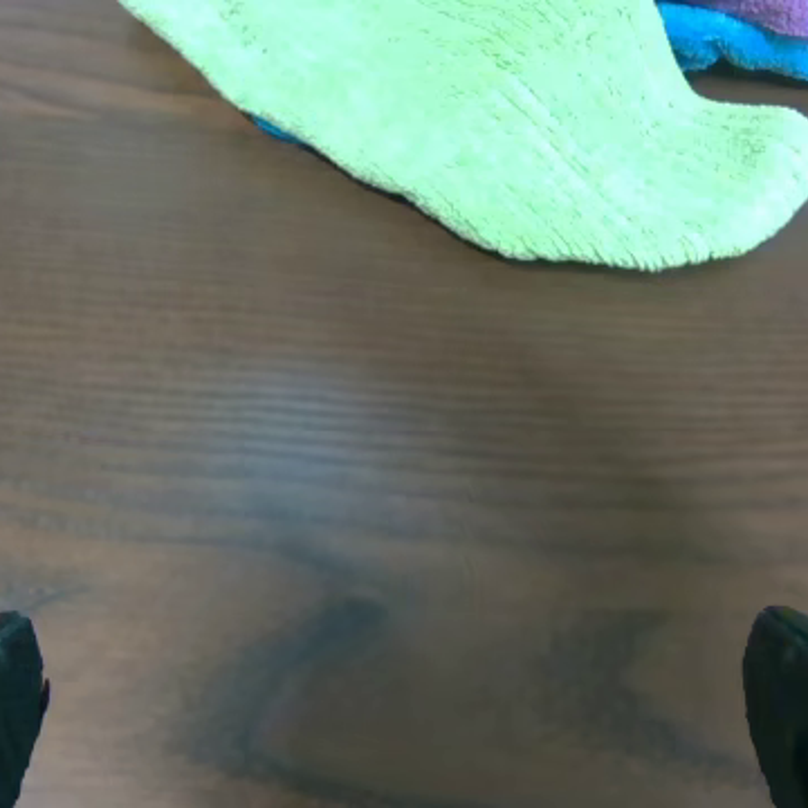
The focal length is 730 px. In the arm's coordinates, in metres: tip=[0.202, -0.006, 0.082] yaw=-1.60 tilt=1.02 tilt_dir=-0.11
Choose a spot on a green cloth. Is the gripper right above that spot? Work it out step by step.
Green cloth: at (506, 108)
Going straight down, the gripper lands at: (327, 765)
Gap right in the picture ≈ 0.049 m
Gap up in the picture ≈ 0.207 m
Picture right, in the arm's axes = (cos(yaw), sin(yaw)) = (cos(-1.60), sin(-1.60)) = (-0.029, -1.000)
Picture up, in the arm's axes = (-sin(yaw), cos(yaw)) = (1.000, -0.029)
Move = gap right * picture right + gap up * picture up = 0.049 * (-0.029, -1.000) + 0.207 * (1.000, -0.029) = (0.206, -0.055) m
Goal = tip + move = (0.202, -0.006) + (0.206, -0.055) = (0.408, -0.061) m
Length of the move = sqrt(0.206^2 + (-0.055)^2) = 0.213 m
Lined up (within 0.02 m)? 0.213 >= 0.02, so no
